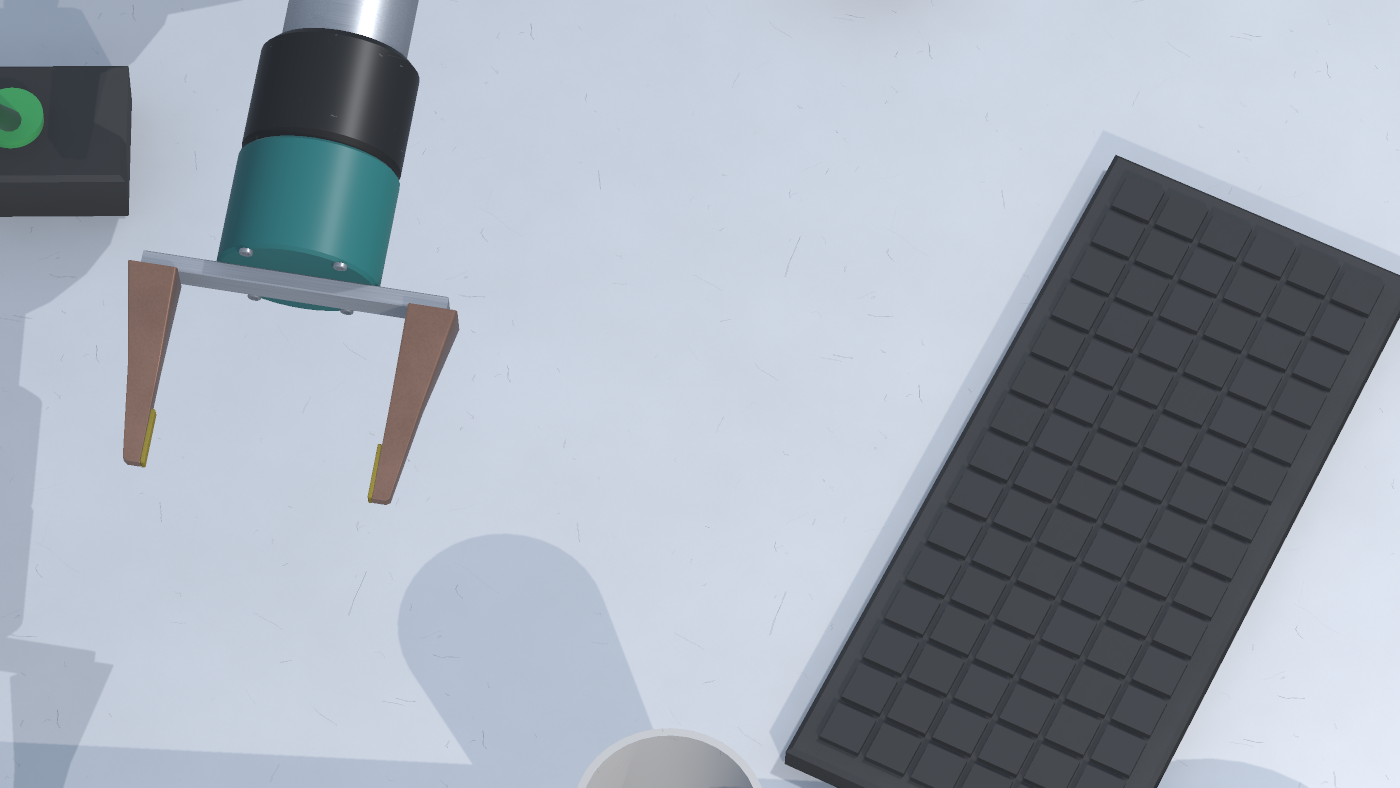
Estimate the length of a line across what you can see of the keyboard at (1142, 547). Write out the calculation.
Actual size ≈ 13.2 cm
Edge pixels: (955, 444), (1250, 606)
Size in the image = √((1250 - 955)² + (606 - 444)²) = 337 px
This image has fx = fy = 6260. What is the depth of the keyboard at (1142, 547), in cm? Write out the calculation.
Distance from the camera = focal length · actual size / size in the image = 6260 · 13.2 / 337 = 245.2 cm
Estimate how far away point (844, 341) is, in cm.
246.8
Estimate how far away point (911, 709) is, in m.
2.366
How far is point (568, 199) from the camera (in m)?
2.498
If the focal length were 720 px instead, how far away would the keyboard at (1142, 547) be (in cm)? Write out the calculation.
Distance from the camera = focal length · actual size / size in the image = 720 · 13.2 / 337 = 28.2 cm
